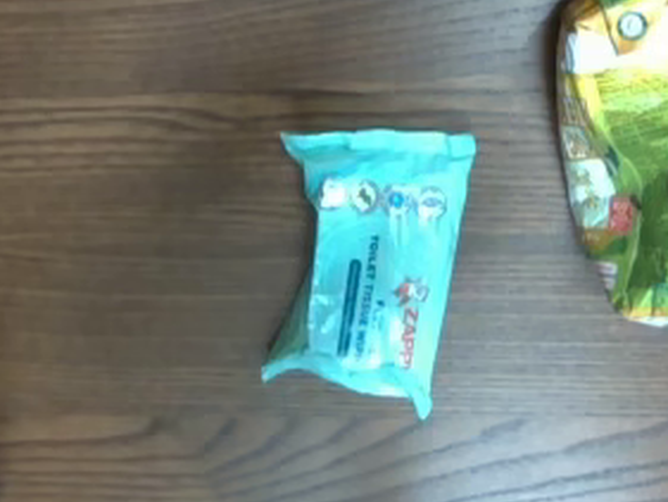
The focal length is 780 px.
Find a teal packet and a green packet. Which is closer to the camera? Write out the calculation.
Teal packet: at (386, 177), depth ≈ 33.9 cm
Green packet: at (633, 63), depth ≈ 28.9 cm
Comparison: 28.9 < 33.9
Closer: green packet
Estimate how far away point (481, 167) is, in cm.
35.6
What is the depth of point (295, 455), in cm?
39.0
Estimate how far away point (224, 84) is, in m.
0.36
